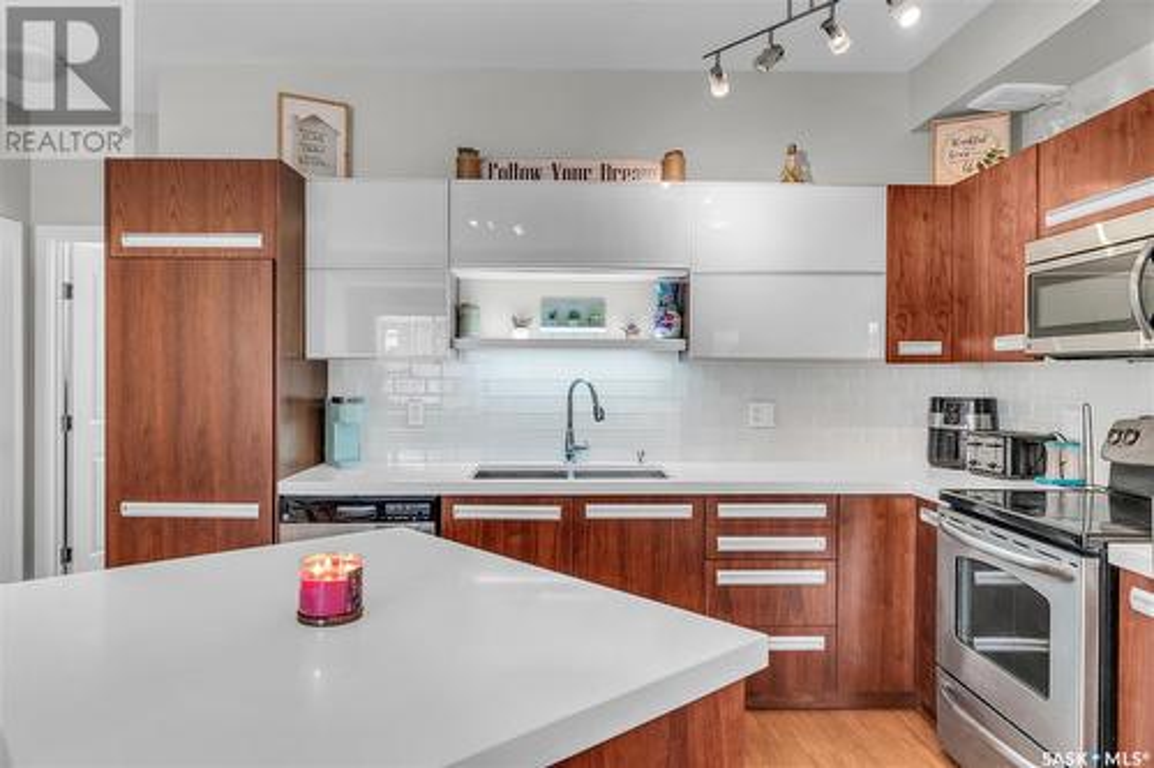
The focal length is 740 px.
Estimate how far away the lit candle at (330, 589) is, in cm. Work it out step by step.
Edges: (330, 553), (330, 626)
True size: about 11.9 cm
Size in pixels = 626 - 553 = 73 px
Distance = focal length * true size / size in pixels = 740 * 11.9 / 73 = 120.6 cm
